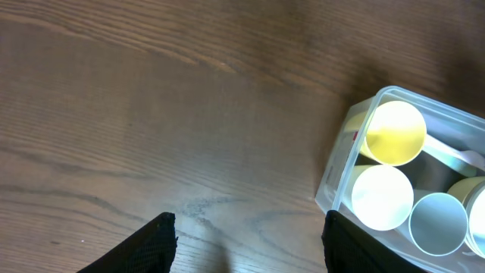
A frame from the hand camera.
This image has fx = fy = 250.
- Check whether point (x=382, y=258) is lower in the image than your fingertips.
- Yes.
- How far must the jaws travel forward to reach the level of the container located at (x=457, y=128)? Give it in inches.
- That'd be 8.9 inches.
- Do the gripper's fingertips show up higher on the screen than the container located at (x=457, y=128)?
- No.
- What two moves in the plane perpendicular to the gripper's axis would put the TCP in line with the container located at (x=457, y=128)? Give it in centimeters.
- Move 28.3 centimeters right and 6.0 centimeters down.
